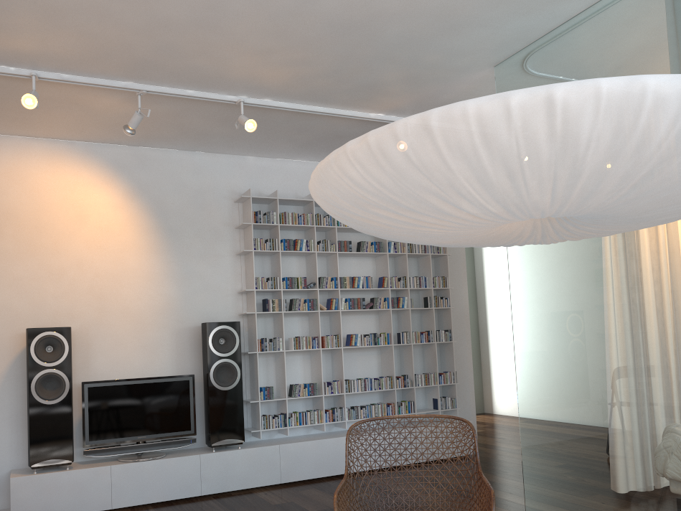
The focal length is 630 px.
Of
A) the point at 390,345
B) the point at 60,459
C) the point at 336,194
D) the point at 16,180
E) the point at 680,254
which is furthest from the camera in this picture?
the point at 390,345

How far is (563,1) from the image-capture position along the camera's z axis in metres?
3.32

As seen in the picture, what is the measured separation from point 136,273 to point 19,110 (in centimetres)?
143

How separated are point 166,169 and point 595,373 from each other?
3.66 metres

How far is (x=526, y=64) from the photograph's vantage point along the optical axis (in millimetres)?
3799

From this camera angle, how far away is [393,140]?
1.55 meters

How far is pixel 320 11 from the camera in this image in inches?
130

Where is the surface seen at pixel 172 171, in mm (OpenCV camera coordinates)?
(-1392, -696, 5307)

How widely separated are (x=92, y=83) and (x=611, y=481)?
3.68 meters

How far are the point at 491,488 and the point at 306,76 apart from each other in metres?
2.66

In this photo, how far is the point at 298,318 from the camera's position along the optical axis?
18.4 feet

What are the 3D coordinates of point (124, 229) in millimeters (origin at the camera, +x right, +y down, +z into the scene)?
(-1720, -207, 5064)

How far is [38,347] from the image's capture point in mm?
4373

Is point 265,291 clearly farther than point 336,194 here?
Yes

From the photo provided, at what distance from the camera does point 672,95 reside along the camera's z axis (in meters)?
1.35

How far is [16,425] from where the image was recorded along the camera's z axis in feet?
14.8

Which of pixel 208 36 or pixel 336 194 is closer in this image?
pixel 336 194

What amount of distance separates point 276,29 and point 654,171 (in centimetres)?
240

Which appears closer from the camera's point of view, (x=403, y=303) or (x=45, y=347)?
(x=45, y=347)

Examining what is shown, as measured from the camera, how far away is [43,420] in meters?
4.31

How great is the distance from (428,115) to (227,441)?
395 centimetres

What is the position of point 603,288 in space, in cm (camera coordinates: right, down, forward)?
(134, 17, 324)

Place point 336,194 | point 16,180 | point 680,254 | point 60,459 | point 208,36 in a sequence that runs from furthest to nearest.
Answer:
point 16,180
point 60,459
point 208,36
point 680,254
point 336,194
